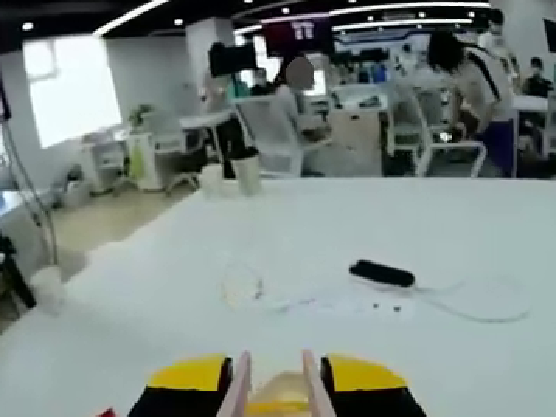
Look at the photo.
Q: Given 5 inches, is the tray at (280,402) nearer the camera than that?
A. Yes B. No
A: B
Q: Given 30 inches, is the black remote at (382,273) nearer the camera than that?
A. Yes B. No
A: A
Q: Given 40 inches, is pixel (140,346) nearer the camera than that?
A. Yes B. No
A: A
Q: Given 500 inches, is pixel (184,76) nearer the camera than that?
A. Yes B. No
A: A
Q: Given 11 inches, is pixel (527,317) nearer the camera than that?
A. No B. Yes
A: A
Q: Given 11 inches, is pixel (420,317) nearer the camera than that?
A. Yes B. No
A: B
